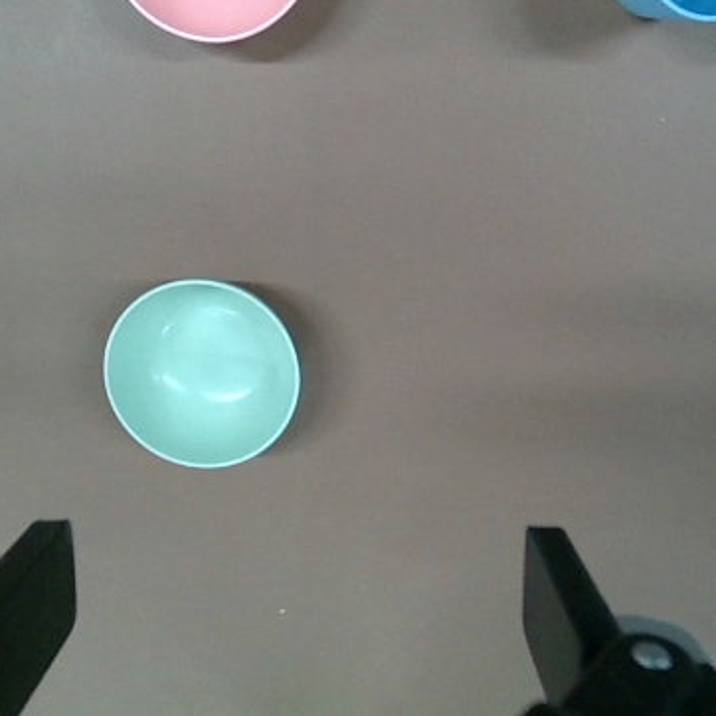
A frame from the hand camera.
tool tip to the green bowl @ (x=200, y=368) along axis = 15.7 inches
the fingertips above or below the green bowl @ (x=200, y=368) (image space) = below
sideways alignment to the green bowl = left by 4.0 inches
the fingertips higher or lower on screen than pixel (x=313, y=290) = lower
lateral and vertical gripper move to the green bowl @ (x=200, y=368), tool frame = left by 4.0 inches, down by 2.5 inches
